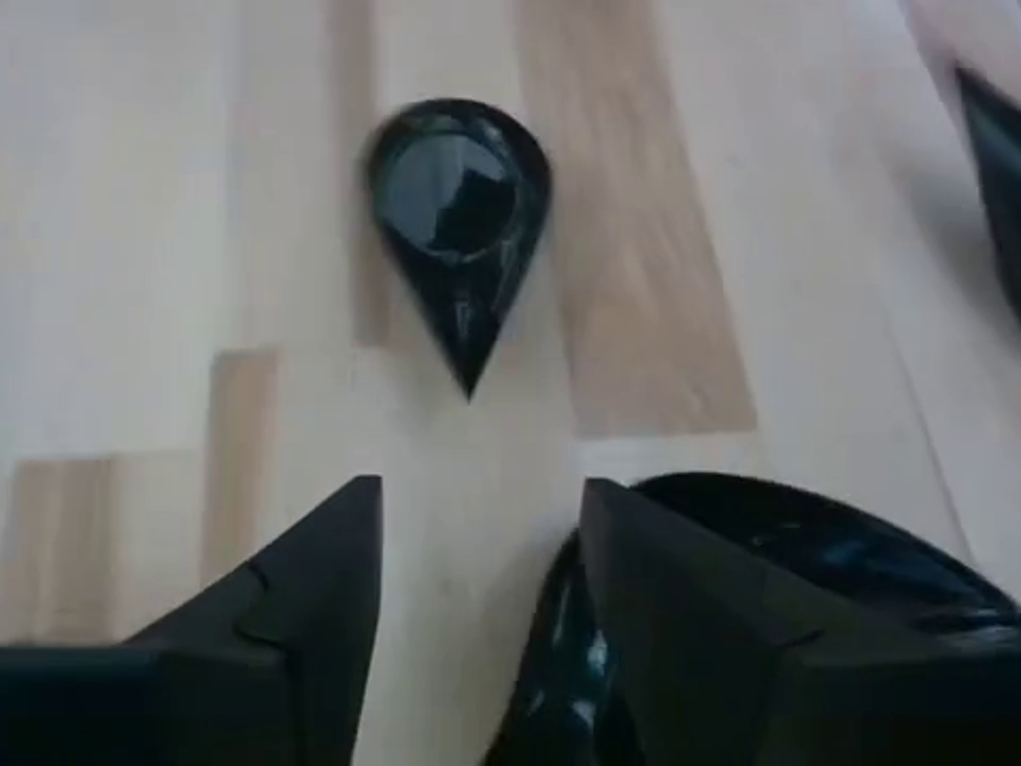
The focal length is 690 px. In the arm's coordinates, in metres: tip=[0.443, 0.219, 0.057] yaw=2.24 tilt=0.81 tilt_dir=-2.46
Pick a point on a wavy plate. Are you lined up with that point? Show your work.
Wavy plate: at (843, 558)
Where the gripper would land if it went straight down: (467, 569)
Error right in the picture: about 0.067 m
Error up in the picture: about -0.004 m
Picture right, in the arm's axes = (cos(yaw), sin(yaw)) = (cos(2.24), sin(2.24)) = (-0.620, 0.784)
Picture up, in the arm's axes = (-sin(yaw), cos(yaw)) = (-0.784, -0.620)
Move = error right * picture right + error up * picture up = 0.067 * (-0.620, 0.784) + (-0.004) * (-0.784, -0.620) = (-0.038, 0.055) m
Target = tip + move = (0.443, 0.219) + (-0.038, 0.055) = (0.405, 0.274) m
Length of the move = sqrt((-0.038)^2 + 0.055^2) = 0.067 m
Lined up (within 0.02 m)? 0.067 >= 0.02, so no
